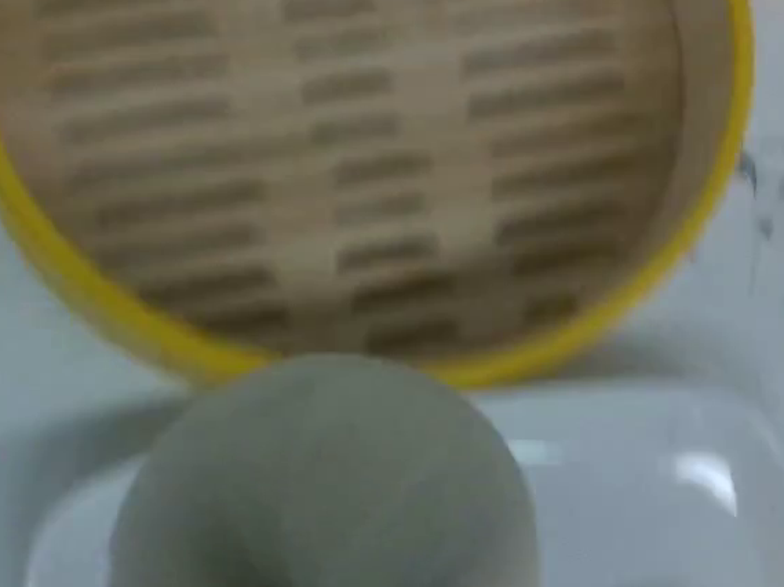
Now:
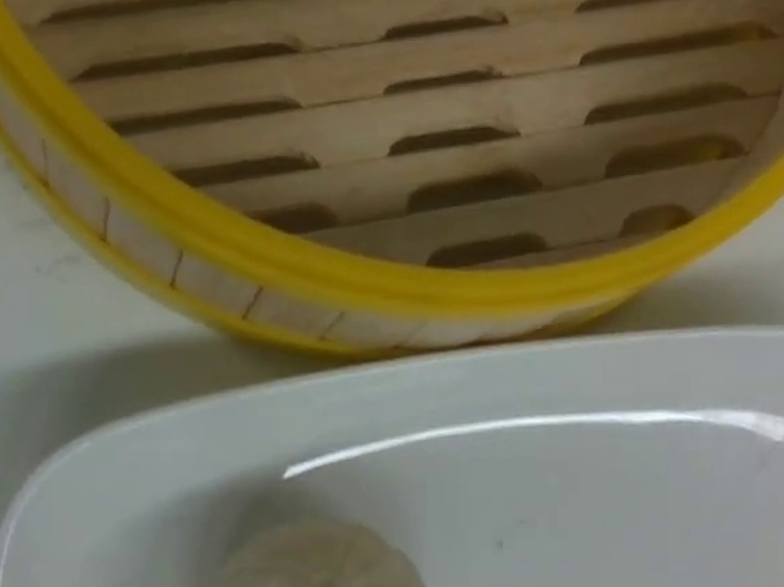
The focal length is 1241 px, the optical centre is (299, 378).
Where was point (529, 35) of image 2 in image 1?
[451, 173]
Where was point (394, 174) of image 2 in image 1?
[339, 281]
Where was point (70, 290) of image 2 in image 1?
[93, 375]
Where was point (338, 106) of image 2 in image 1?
[296, 235]
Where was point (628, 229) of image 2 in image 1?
[527, 318]
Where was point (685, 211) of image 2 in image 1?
[573, 302]
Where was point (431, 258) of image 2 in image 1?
[371, 352]
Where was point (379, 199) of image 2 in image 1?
[329, 307]
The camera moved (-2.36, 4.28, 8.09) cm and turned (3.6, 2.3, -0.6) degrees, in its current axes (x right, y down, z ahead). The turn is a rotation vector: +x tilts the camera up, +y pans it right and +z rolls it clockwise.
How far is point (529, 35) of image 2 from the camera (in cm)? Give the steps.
Same point in image 1: (451, 173)
Lens distortion: small
Corrected for the turn = (451, 173) rotated by (-3.6, -2.3, 0.6) degrees = (401, 254)
Parallax in y = 254 − 35 = 219 px
Pixels from centre = 254 − 378 = -124 px
Depth = (focal length × move down − pixels from centre × move ahead) ÷ parallax = (1241 × 4.28 − (-124) × 8.09) ÷ 219 = (5311.48 − (-1003.16)) ÷ 219 = 6314.64 ÷ 219 = 28.8 cm
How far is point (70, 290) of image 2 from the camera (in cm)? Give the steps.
Same point in image 1: (93, 375)
Lens distortion: small
Corrected for the turn = (93, 375) rotated by (-3.6, -2.3, 0.6) degrees = (41, 451)
Parallax in y = 451 − 290 = 161 px
Pixels from centre = 451 − 378 = 73 px
Depth = (focal length × move down − pixels from centre × move ahead) ÷ parallax = (1241 × 4.28 − 73 × 8.09) ÷ 161 = (5311.48 − 590.57) ÷ 161 = 4720.91 ÷ 161 = 29.3 cm
